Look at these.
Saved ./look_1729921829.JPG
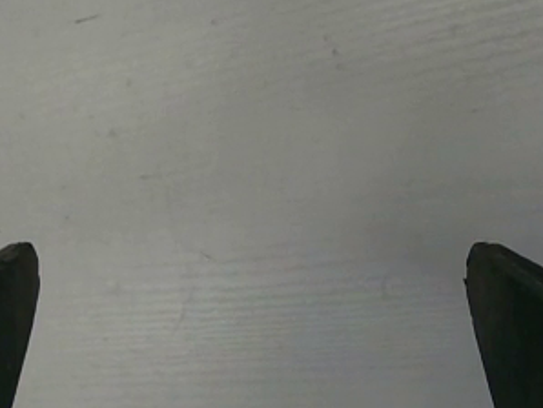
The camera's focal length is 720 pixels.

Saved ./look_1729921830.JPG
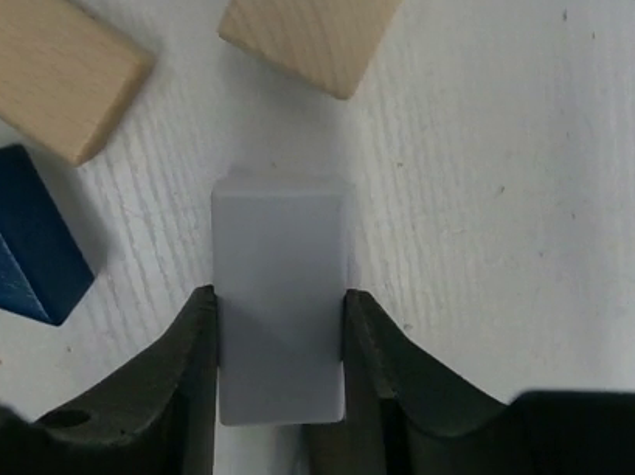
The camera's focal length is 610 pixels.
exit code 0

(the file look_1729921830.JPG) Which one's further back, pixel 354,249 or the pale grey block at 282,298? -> pixel 354,249
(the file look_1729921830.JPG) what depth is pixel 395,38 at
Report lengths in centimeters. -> 14.8 centimeters
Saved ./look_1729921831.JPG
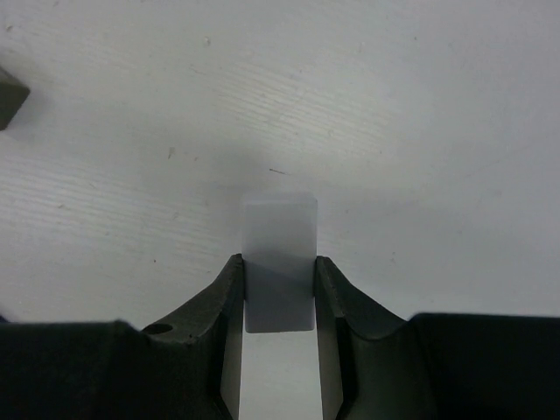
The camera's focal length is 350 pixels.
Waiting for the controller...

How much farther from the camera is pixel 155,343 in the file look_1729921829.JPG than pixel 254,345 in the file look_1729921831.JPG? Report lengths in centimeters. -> 3.8 centimeters
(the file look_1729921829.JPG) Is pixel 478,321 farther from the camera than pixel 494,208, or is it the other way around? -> pixel 494,208
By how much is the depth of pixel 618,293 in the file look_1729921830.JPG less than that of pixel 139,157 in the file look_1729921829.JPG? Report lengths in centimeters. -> 9.0 centimeters
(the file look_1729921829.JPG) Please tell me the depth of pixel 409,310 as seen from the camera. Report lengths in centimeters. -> 23.6 centimeters
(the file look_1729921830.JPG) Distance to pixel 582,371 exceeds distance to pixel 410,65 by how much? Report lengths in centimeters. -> 2.5 centimeters
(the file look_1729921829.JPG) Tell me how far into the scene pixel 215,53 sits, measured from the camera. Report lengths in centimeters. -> 24.5 centimeters
